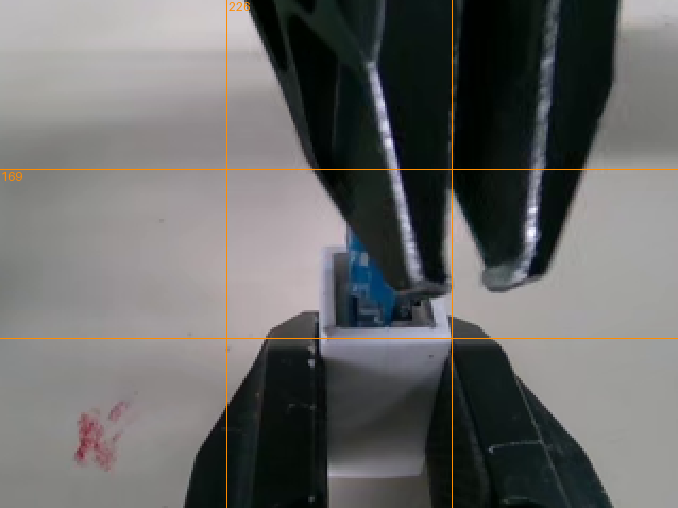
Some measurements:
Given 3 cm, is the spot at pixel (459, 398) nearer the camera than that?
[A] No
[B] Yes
[A]
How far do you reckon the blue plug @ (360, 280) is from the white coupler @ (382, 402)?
1.8 cm
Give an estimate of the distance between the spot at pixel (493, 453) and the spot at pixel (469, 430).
0.4 cm
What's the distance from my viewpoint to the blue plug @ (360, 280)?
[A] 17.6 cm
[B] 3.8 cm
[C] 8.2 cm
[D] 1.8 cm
[C]
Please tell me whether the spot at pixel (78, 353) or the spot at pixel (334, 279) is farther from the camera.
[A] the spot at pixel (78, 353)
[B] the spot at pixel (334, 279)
[A]
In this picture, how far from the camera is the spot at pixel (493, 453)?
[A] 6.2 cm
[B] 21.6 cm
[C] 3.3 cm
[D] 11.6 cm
[A]
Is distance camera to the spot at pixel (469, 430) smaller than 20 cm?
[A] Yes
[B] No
[A]
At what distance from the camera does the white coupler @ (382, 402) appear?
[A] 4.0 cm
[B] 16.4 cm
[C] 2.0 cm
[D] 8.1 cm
[D]
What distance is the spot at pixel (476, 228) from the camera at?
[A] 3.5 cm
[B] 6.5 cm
[B]
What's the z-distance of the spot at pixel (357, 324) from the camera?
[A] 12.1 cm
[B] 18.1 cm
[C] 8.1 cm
[C]
